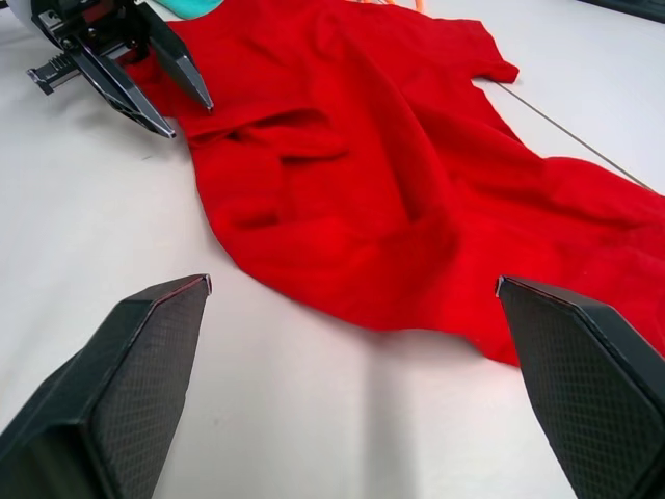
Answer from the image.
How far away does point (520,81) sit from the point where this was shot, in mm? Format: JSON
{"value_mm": 339}

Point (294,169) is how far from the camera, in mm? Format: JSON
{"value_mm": 230}

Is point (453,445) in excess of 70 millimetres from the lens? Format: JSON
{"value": true}

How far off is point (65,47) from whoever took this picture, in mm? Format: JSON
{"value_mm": 215}

